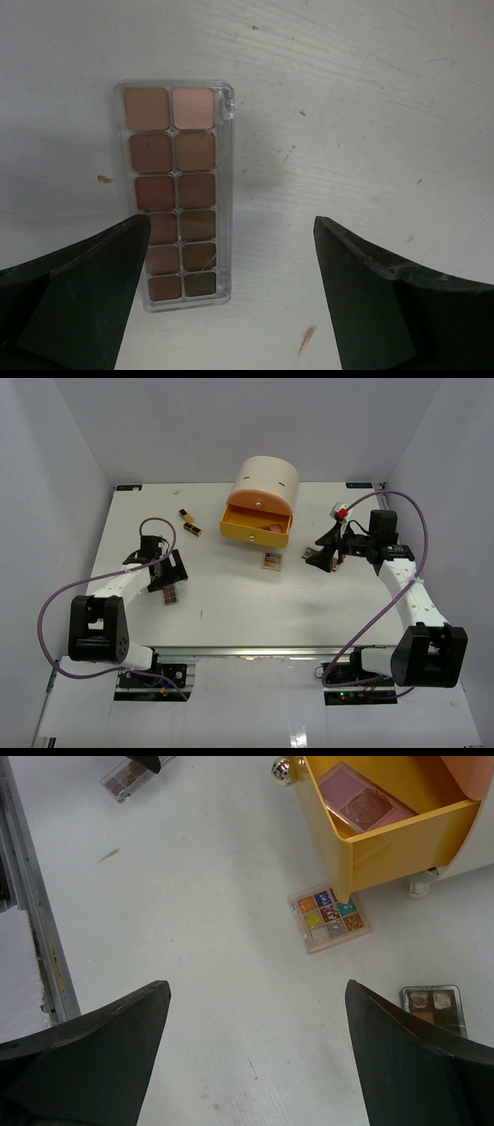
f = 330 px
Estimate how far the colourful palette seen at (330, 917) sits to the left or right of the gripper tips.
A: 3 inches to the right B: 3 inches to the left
A: 3 inches to the right
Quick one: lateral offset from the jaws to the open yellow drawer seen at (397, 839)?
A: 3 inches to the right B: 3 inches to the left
A: 3 inches to the right
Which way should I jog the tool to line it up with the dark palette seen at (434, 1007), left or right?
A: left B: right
B: right
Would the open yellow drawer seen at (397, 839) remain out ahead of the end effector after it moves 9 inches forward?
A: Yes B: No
B: No
